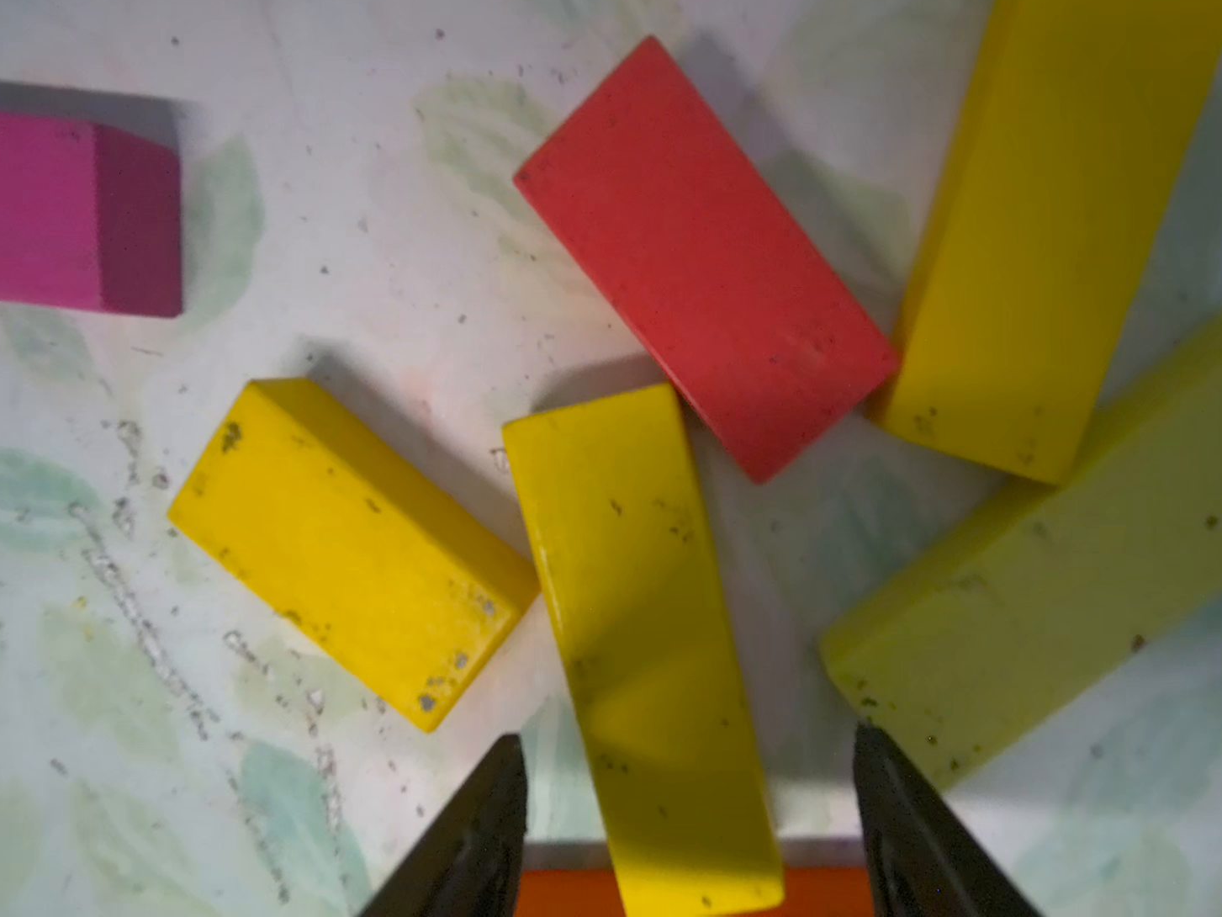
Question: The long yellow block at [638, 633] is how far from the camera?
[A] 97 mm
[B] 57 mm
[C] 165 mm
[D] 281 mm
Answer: A

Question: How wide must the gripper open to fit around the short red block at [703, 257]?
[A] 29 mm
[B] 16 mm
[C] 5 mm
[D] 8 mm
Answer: A

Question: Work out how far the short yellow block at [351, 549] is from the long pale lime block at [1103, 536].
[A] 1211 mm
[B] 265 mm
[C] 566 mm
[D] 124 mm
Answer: D

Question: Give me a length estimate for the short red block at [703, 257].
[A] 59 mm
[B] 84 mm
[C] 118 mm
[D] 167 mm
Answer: A

